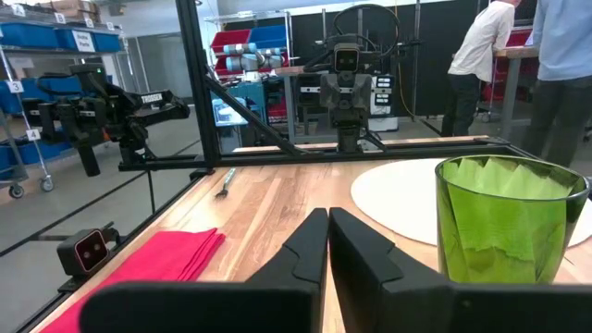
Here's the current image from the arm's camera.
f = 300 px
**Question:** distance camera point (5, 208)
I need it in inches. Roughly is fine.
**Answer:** The camera is 110 in from point (5, 208).

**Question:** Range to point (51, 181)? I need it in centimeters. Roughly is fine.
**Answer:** Roughly 317 cm from the viewpoint.

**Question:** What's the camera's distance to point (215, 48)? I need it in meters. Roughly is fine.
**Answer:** Estimated at 4.37 m.

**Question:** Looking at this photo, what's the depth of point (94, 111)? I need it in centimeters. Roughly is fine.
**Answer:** Depth: 58 cm.

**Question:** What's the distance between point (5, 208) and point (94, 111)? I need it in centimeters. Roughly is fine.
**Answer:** The distance is about 327 cm.

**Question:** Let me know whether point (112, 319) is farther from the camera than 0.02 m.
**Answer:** yes

